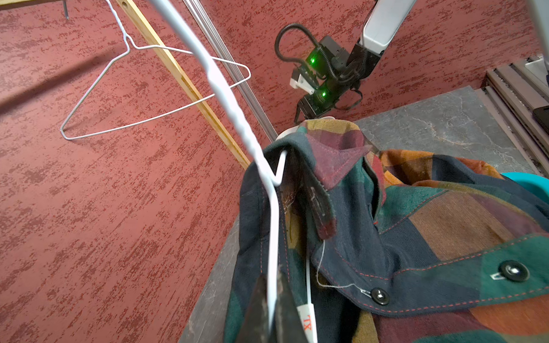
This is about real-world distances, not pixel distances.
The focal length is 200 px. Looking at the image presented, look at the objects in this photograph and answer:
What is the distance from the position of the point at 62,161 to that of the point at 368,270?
53.3 centimetres

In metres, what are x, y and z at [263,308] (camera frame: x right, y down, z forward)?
(-0.004, 0.045, 0.072)

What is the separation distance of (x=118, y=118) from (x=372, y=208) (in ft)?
1.807

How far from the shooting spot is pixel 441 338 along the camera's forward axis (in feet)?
0.428

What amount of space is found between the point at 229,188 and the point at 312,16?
1.906 ft

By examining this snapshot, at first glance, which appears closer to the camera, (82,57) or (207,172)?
(82,57)

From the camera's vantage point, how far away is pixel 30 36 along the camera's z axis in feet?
1.197

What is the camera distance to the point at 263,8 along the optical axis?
0.645 meters

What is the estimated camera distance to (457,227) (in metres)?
0.166

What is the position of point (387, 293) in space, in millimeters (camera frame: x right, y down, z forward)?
(84, 85, 154)

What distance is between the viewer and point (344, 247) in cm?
17.2

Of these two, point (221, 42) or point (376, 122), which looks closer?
point (376, 122)

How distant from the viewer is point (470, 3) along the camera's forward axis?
502mm

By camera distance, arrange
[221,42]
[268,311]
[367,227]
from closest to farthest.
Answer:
[268,311], [367,227], [221,42]

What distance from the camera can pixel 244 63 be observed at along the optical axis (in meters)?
0.789

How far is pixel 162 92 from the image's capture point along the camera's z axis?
1.848ft

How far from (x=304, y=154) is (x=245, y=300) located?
10.4cm

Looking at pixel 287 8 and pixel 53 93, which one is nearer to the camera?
pixel 53 93

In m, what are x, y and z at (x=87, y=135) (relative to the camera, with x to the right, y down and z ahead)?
(-0.368, -0.067, 0.393)

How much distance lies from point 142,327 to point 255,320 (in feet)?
1.830

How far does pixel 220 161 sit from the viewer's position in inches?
27.53

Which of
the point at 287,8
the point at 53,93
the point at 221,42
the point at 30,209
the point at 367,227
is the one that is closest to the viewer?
the point at 367,227

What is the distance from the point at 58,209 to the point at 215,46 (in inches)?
26.05
